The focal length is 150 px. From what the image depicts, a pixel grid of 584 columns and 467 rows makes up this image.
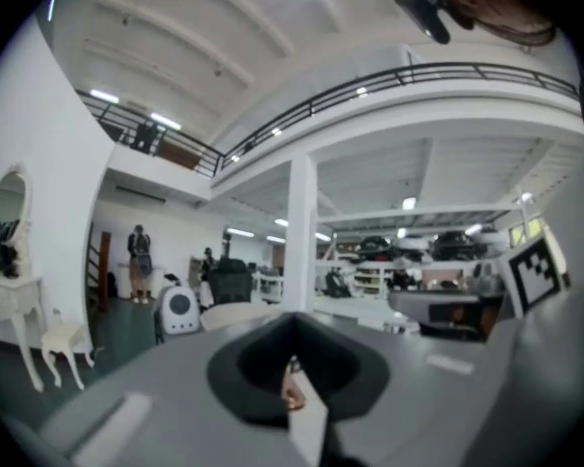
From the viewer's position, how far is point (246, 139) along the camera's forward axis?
2.91 metres

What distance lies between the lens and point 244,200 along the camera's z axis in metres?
3.61

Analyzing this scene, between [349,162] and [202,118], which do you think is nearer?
[349,162]

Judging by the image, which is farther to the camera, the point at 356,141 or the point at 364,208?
the point at 364,208

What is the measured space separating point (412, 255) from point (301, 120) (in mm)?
2281

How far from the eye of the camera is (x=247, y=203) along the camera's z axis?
377.6 cm

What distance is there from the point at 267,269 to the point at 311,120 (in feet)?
17.49

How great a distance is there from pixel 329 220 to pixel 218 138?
188.40 inches

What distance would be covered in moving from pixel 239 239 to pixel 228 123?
15.005ft

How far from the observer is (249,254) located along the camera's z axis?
6.87 meters

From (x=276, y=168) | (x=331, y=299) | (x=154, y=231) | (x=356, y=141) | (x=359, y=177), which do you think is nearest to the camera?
(x=356, y=141)

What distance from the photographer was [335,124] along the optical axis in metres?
1.43

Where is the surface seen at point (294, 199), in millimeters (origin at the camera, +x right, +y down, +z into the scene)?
(26, -356, 1548)

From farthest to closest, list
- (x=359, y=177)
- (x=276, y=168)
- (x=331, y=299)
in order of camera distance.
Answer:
(x=359, y=177) → (x=276, y=168) → (x=331, y=299)

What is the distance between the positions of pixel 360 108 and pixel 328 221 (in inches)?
48.12

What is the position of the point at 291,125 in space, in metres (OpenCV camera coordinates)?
(-0.007, -1.725, 2.117)

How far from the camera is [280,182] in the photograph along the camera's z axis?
2.73 m

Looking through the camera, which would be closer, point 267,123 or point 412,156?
point 412,156

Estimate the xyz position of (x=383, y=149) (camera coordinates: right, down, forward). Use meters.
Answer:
(1.196, -1.111, 1.662)

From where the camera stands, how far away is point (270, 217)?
14.726 feet

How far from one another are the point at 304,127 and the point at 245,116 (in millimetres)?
2930

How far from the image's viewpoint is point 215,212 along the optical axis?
426.3 cm

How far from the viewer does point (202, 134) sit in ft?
15.81
